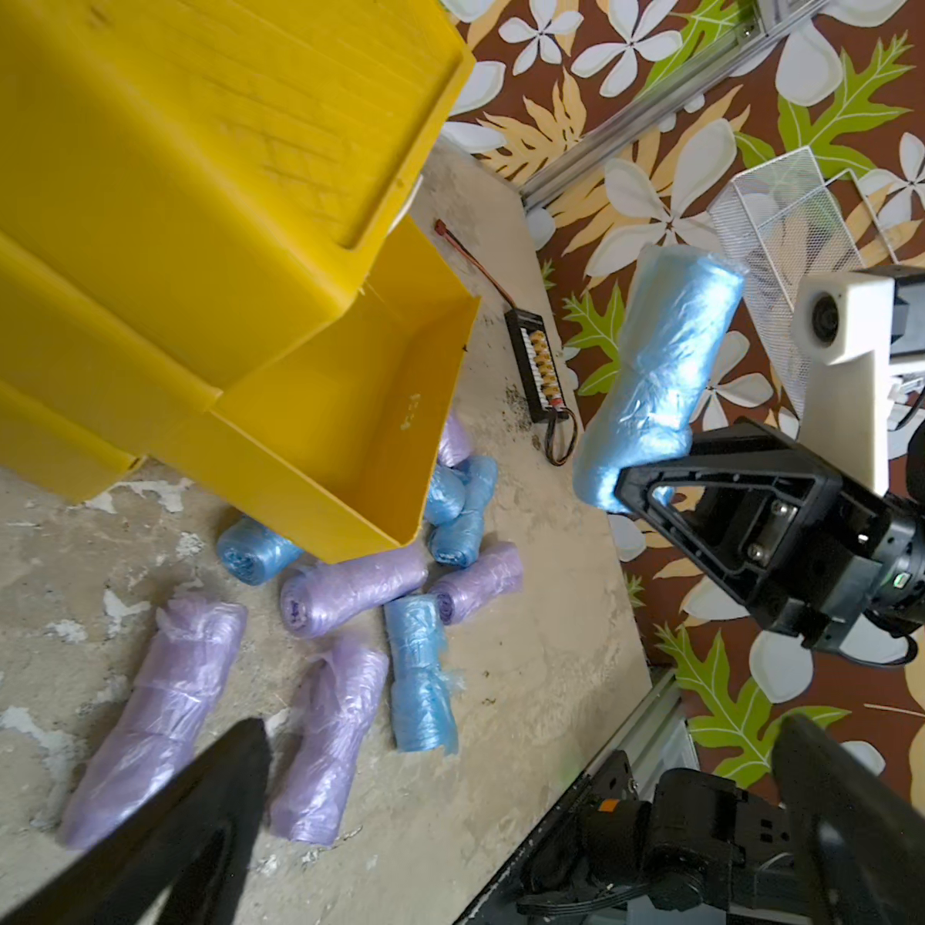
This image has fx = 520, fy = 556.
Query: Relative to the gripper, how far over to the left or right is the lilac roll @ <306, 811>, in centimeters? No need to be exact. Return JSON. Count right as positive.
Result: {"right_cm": -12}
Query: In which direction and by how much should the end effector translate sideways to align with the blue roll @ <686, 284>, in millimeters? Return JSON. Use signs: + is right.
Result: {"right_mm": 60}
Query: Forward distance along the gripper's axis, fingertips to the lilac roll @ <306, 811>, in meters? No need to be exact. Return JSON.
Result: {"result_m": 0.11}
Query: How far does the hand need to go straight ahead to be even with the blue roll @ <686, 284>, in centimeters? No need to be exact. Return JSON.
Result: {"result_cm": 14}
